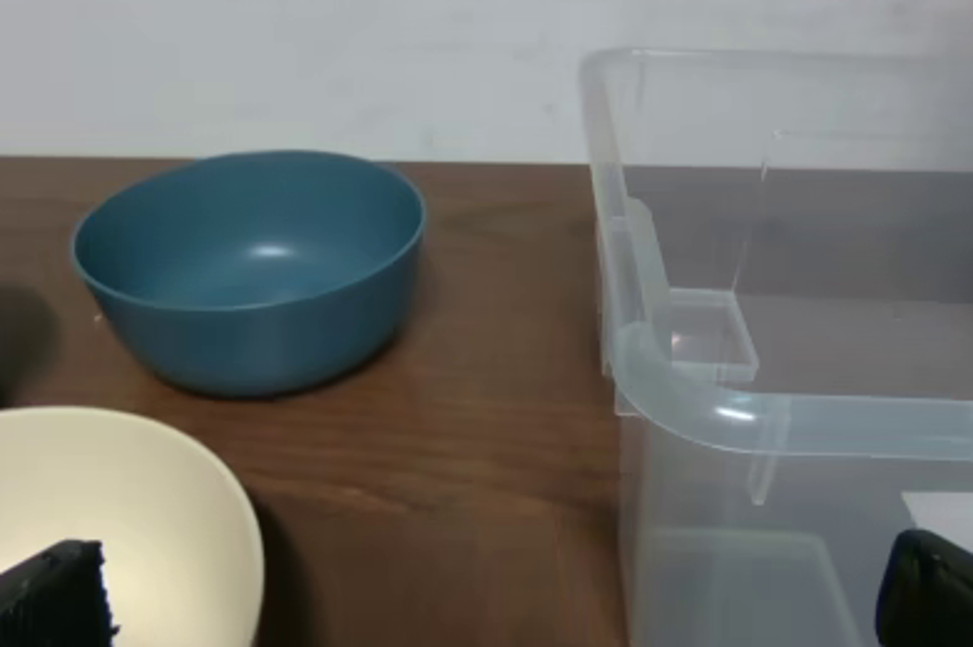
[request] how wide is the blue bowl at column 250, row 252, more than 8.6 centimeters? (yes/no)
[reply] Yes.
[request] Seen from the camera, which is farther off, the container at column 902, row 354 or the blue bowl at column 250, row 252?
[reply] blue bowl
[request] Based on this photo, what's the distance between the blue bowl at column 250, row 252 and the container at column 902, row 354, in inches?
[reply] 13.9
